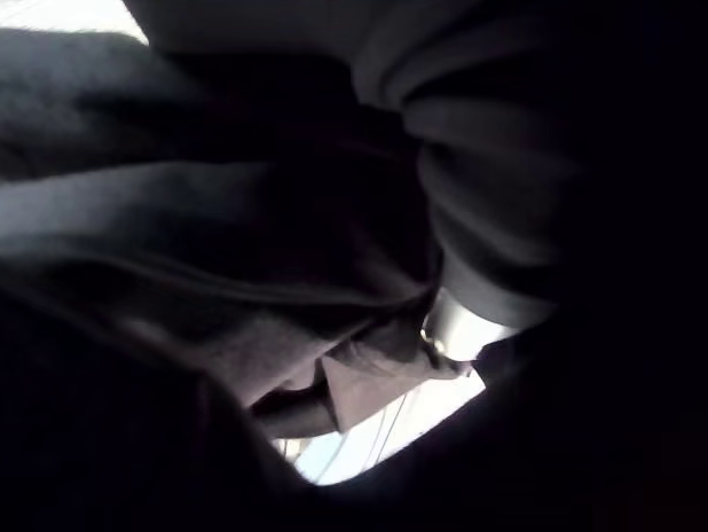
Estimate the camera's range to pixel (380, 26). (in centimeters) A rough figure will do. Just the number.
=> 6
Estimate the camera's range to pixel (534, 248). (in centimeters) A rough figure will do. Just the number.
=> 6
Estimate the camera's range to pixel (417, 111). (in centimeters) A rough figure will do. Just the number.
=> 6
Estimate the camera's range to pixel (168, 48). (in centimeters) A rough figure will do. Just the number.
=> 10
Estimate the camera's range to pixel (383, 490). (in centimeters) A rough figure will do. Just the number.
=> 5
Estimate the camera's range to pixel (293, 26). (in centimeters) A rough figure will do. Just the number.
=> 7
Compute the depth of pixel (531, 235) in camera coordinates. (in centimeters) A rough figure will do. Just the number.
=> 6
